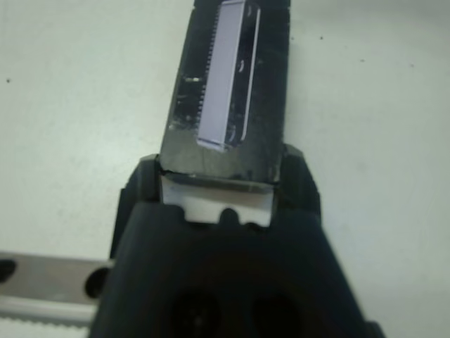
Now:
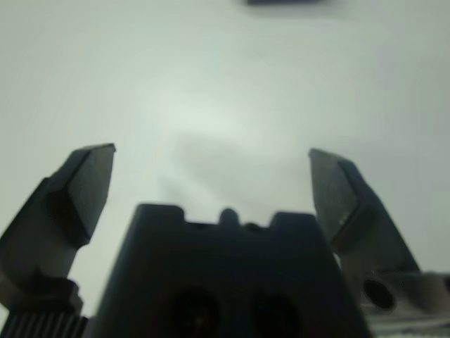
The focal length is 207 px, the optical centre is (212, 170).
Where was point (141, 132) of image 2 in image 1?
out of view
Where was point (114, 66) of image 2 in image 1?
out of view
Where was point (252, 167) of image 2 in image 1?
out of view
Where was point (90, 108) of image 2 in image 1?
out of view
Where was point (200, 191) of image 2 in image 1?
out of view
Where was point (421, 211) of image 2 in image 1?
out of view
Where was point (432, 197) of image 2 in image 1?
out of view
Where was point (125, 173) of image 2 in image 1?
out of view
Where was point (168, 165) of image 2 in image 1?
out of view
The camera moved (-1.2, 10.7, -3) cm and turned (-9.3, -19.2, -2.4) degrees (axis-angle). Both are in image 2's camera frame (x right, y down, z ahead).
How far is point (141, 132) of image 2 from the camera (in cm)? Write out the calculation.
In image 1: out of view, so can't triangulate
Depth ≈ 15.2 cm
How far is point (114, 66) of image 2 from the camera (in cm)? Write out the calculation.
In image 1: out of view, so can't triangulate
Depth ≈ 16.3 cm
